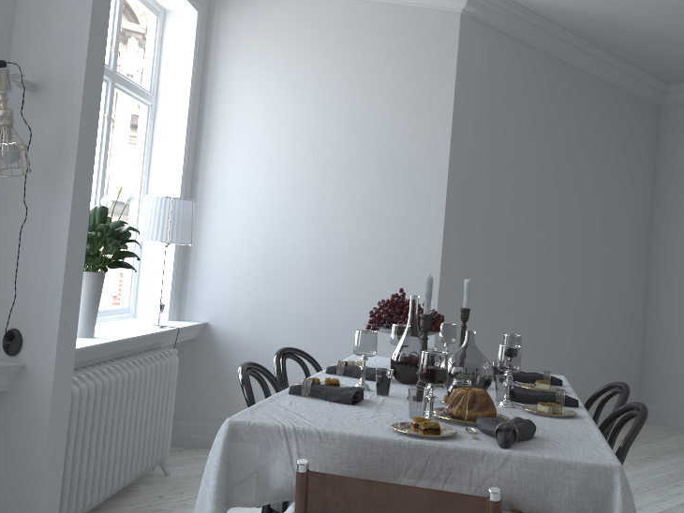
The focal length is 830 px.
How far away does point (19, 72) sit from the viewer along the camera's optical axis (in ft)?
10.2

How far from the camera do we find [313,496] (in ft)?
6.33

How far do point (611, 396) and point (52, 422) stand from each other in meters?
2.19

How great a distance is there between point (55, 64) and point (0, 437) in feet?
4.54

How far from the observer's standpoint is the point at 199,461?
207 inches

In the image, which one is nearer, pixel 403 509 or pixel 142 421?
pixel 403 509

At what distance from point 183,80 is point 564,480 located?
4078mm

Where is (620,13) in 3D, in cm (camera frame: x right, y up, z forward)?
(209, 182, 612)

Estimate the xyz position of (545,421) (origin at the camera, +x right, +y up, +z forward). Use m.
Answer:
(0.65, -0.53, 2.67)

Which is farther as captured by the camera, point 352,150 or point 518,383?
point 352,150

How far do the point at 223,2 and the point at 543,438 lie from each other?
4.18m

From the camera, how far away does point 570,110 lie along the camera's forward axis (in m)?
7.01

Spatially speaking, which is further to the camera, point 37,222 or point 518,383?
point 518,383

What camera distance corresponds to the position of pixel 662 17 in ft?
20.1

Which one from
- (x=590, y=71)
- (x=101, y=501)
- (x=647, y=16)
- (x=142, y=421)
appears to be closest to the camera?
(x=101, y=501)

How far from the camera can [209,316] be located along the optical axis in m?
5.61

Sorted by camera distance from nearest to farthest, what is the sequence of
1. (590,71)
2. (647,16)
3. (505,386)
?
(505,386) < (647,16) < (590,71)

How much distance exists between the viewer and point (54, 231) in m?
3.06

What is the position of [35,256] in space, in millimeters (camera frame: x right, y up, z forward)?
(-1124, 3, 3078)

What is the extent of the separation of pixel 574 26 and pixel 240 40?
2.73 meters

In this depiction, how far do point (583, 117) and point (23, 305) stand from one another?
5432mm

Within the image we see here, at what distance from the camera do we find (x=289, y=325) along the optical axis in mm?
5685

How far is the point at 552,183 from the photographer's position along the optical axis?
6.86m
